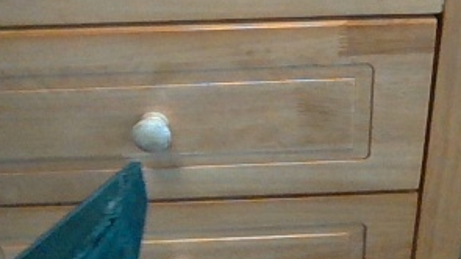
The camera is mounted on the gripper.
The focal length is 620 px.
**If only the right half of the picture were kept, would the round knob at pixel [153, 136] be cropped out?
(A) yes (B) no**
A

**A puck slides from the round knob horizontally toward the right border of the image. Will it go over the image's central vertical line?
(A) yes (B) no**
A

